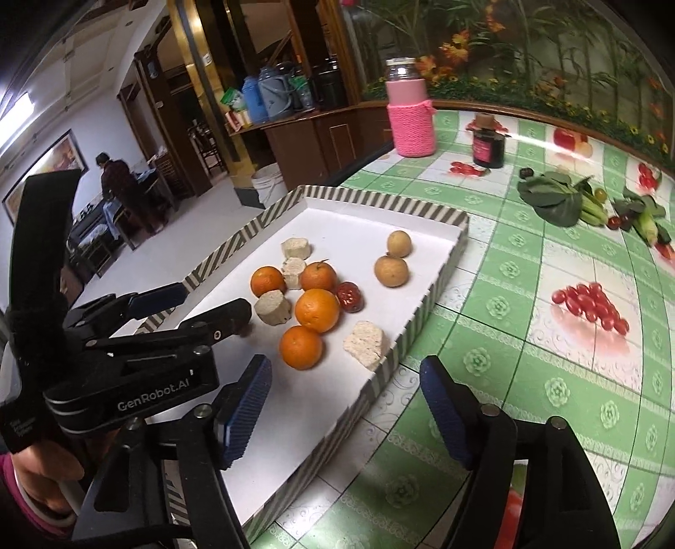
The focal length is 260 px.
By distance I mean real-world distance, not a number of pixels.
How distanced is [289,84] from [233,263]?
1.459 meters

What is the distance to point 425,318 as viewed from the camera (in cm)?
17.7

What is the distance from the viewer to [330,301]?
0.189 metres

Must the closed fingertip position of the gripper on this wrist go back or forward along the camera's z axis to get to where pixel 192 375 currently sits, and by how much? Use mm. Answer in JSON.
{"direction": "back", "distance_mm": 41}

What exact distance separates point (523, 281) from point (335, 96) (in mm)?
1379

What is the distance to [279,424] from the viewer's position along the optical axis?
15.8 cm

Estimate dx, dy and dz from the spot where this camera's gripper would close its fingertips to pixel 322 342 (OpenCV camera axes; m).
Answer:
(-0.018, 0.003, 0.067)

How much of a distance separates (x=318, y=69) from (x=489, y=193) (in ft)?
4.593

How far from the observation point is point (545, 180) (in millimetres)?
243

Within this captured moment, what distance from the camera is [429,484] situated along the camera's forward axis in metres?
0.113

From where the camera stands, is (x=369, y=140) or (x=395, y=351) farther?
(x=369, y=140)

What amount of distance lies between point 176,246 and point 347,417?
265.3cm

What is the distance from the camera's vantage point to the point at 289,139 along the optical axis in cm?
133.1

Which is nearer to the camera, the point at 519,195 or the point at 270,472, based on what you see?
the point at 270,472

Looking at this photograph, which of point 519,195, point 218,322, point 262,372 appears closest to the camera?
point 262,372

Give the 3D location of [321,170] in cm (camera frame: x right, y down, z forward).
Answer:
(-13.7, -70.6, 141.2)

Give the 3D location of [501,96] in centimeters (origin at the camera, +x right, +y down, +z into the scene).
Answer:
(70.1, -86.6, 75.0)

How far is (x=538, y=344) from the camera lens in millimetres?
151

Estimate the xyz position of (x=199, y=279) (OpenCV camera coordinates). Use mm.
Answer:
(-159, -12, 253)

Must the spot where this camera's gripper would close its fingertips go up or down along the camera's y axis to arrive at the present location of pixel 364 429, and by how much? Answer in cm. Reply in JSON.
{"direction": "down", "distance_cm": 5.0}

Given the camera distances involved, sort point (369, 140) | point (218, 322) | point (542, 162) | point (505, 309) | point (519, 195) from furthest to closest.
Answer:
point (369, 140), point (542, 162), point (519, 195), point (505, 309), point (218, 322)

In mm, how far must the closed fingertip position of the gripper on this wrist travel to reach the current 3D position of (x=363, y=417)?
51

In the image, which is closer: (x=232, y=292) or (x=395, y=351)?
(x=395, y=351)

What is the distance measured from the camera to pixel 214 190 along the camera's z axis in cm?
296.9

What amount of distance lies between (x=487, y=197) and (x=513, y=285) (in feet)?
0.502

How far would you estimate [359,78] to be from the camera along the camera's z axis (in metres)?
1.035

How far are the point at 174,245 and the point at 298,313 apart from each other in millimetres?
2643
